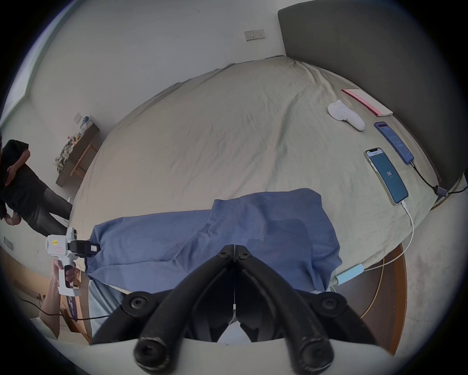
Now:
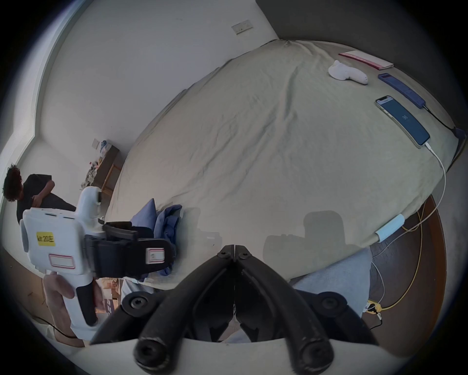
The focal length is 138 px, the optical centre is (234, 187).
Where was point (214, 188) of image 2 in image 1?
[193, 208]
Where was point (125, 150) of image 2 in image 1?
[105, 131]
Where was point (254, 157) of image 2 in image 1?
[237, 187]
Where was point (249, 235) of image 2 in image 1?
hidden
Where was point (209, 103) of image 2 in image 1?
[201, 108]
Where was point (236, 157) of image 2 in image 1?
[220, 181]
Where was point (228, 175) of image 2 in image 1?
[208, 199]
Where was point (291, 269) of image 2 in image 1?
hidden
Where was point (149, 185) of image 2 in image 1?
[123, 182]
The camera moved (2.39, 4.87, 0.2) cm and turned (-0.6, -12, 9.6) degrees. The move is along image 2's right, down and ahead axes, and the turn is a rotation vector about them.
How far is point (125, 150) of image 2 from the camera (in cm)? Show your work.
Same point in image 1: (105, 131)
Lens distortion: too large to triangulate
Depth by eye ≈ 149.7 cm
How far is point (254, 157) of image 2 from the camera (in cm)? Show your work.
Same point in image 1: (237, 187)
Lens distortion: small
With the camera's turn undone = (237, 187) rotated by (0.6, 12, -9.6) degrees = (266, 183)
Disparity in y = 183 − 157 = 26 px
Pixels from centre = 183 − 187 = -4 px
Depth = (focal length × move down − pixels from centre × move ahead) / disparity = (138 × 4.87 − (-4) × 0.2) / 26 = (672.06 − (-0.8)) / 26 = 672.86 / 26 = 25.9 cm
